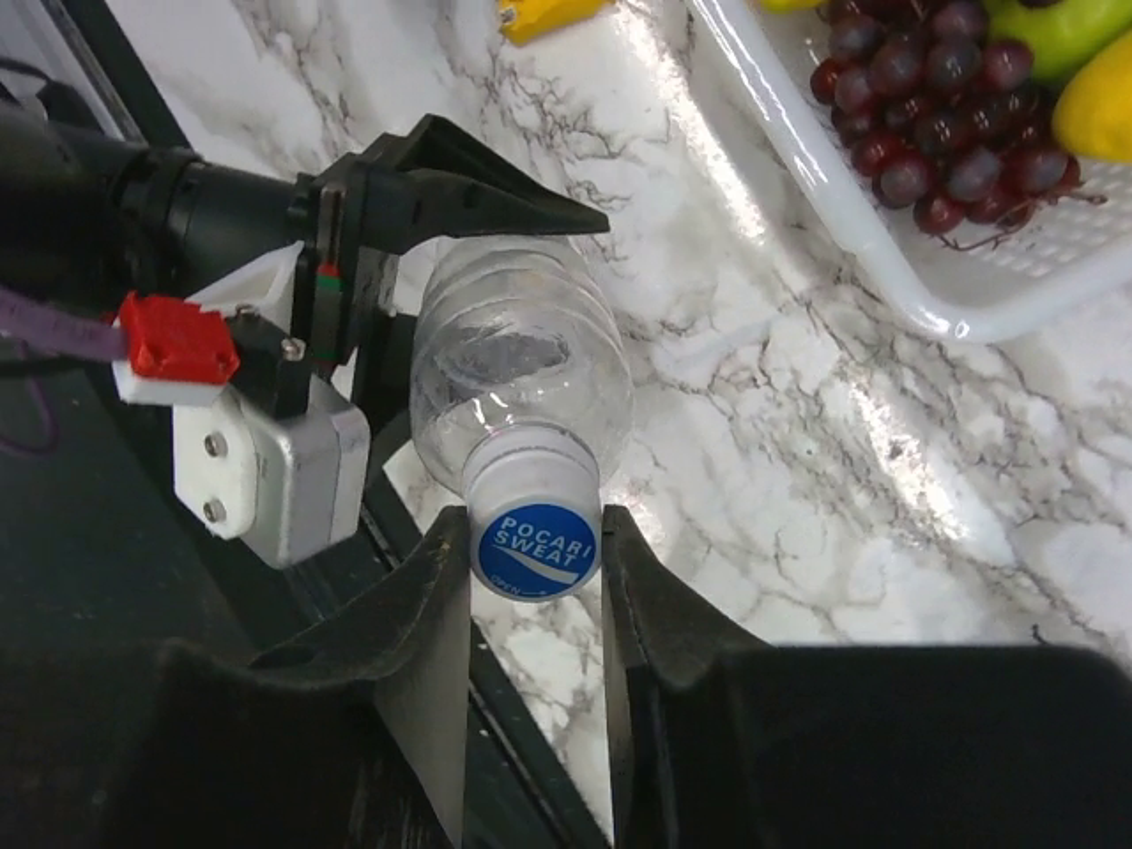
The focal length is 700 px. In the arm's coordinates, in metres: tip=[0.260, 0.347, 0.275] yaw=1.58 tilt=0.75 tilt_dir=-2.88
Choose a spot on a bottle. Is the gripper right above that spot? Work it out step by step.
Bottle: at (520, 397)
Spot straight below the gripper: (542, 520)
Gap right in the image ≈ -0.011 m
Gap up in the image ≈ 0.024 m
Image right, in the arm's axes = (cos(yaw), sin(yaw)) = (cos(1.58), sin(1.58)) = (-0.009, 1.000)
Image up, in the arm's axes = (-sin(yaw), cos(yaw)) = (-1.000, -0.009)
Move = gap right × image right + gap up × image up = -0.011 × (-0.009, 1.000) + 0.024 × (-1.000, -0.009) = (-0.024, -0.011) m
Target = tip + move = (0.260, 0.347) + (-0.024, -0.011) = (0.236, 0.336) m
Distance to move = √((-0.024)² + (-0.011)²) = 0.026 m
Lined up (within 0.02 m)? 0.026 ≥ 0.02, so no
